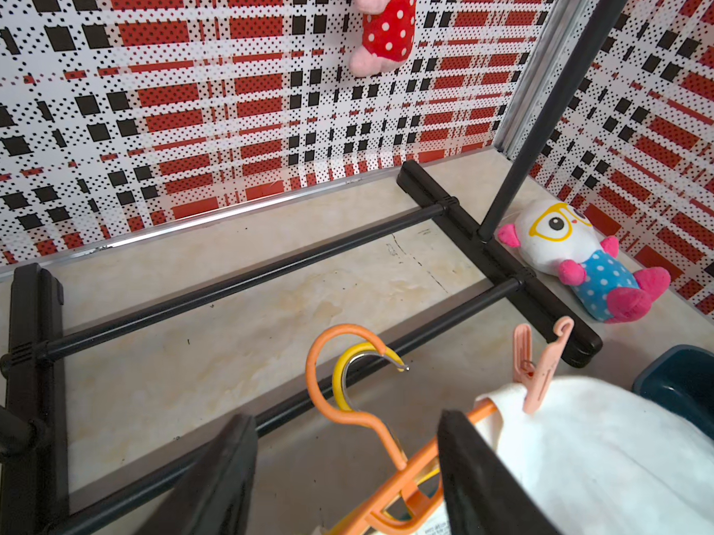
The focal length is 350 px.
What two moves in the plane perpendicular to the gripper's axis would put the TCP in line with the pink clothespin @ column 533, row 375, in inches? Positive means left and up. [-5.2, -4.2]
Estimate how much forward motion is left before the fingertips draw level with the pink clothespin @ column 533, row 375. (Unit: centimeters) 11.4
